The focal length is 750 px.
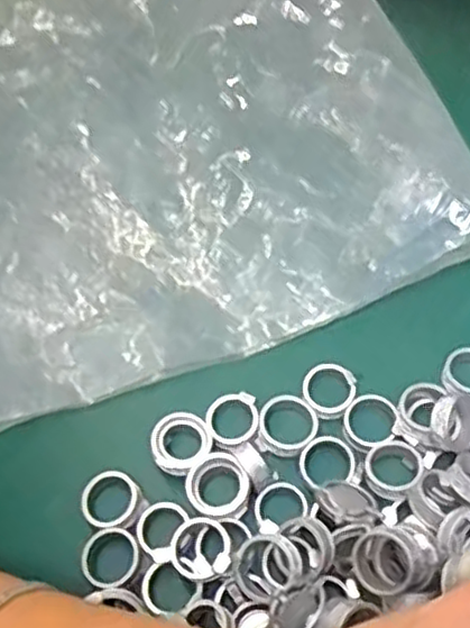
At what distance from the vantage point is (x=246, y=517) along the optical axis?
0.33 meters

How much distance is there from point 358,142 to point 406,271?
7.6cm

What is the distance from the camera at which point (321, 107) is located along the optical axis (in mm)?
410

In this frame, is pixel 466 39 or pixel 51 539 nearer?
pixel 51 539

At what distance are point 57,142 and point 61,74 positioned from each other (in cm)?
5.0

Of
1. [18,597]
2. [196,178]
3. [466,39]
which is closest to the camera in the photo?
[18,597]

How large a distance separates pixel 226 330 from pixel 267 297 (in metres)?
0.03

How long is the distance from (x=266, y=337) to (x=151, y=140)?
0.467ft

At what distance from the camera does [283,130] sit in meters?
0.42

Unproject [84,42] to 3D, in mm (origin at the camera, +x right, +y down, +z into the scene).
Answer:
(-91, -166, 471)

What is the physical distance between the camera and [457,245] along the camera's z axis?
14.05 inches

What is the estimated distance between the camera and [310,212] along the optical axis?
0.39 m

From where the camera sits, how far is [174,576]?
1.051ft

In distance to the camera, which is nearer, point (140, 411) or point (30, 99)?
point (140, 411)

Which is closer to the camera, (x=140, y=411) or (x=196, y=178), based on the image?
(x=140, y=411)

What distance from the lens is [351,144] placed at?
15.52 inches

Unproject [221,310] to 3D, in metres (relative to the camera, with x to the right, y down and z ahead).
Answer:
(-0.007, -0.002, 0.384)

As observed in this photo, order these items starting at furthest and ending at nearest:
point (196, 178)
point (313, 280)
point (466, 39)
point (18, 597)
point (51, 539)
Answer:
1. point (466, 39)
2. point (196, 178)
3. point (313, 280)
4. point (51, 539)
5. point (18, 597)

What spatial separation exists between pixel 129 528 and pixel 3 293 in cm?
14.0

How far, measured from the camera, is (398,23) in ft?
1.52

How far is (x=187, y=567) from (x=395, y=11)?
354 mm

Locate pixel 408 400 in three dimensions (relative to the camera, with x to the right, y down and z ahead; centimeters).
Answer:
(8.1, 4.0, 34.4)

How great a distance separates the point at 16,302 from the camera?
39.0cm
